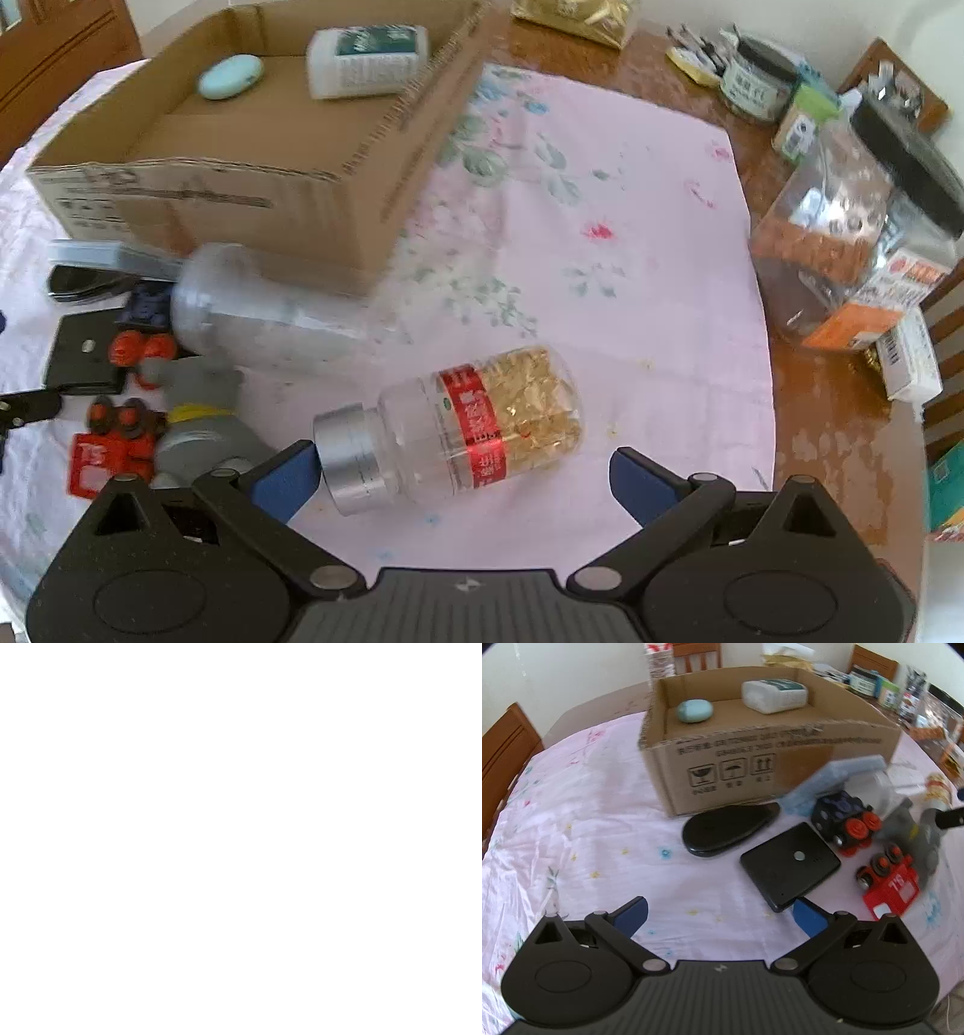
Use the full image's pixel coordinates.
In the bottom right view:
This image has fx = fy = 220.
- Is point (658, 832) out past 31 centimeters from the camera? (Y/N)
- N
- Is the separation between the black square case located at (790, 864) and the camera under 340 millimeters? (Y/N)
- Y
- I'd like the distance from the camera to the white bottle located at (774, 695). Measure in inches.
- It's roughly 9.8 inches from the lens.
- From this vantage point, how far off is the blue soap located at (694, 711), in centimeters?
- 25.7 centimeters or so.
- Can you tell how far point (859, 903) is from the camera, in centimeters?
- 14.6 centimeters or so.
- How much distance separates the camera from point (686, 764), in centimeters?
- About 15.2 centimeters.
